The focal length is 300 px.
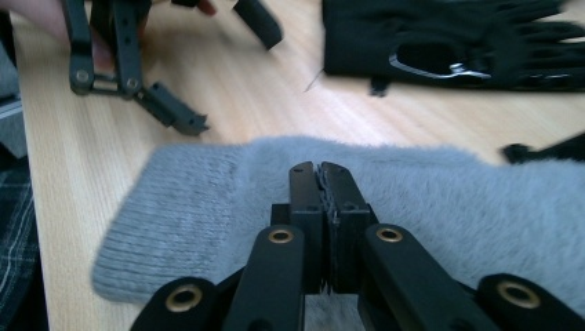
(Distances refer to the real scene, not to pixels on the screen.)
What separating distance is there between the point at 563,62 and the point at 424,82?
92mm

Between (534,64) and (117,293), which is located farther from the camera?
(534,64)

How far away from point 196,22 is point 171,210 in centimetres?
18.0

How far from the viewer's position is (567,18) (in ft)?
0.789

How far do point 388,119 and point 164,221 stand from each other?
0.148 meters

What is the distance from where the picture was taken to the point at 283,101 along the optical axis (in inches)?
8.23

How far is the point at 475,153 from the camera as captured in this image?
0.599 ft

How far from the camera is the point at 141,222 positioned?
150 millimetres

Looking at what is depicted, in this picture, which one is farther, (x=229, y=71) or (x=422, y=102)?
(x=229, y=71)

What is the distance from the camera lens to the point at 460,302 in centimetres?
5.0

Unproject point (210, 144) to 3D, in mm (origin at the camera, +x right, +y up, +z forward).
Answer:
(-52, 14, 193)

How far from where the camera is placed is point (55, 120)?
19.9cm

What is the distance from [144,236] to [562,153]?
0.765 feet

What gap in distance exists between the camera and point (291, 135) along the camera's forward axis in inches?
7.46

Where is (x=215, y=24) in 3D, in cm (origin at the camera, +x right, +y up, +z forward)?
(-6.4, 12.2, 25.5)

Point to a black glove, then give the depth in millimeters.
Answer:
(442, 47), 206 millimeters

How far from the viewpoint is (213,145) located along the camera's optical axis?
6.88 inches

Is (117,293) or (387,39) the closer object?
(117,293)
